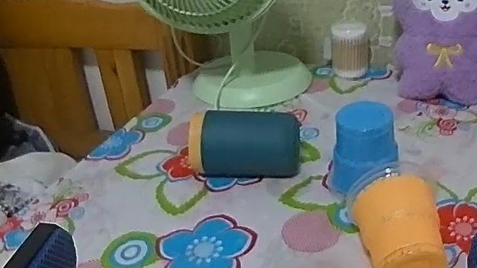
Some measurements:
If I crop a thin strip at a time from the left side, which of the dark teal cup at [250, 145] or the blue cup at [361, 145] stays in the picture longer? the blue cup
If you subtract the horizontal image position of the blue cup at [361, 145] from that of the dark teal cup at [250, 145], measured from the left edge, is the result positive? no
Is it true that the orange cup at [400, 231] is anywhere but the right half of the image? no
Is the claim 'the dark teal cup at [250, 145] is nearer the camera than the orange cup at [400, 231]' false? yes
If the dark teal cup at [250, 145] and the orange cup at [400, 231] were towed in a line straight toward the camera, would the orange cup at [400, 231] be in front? yes
